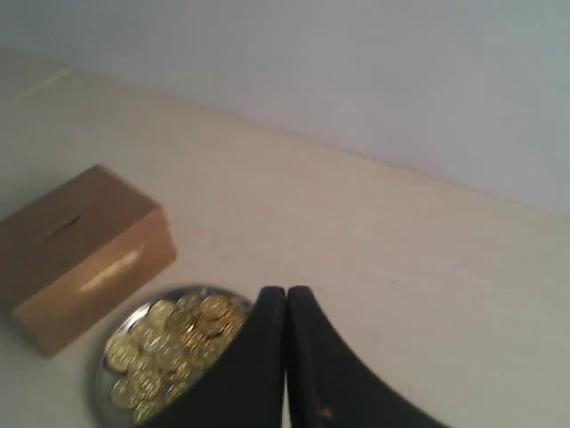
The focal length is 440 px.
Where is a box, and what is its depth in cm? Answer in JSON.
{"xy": [84, 249], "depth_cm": 50.2}
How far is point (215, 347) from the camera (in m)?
0.506
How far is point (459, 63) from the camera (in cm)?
54.1
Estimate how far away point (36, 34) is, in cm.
100.6
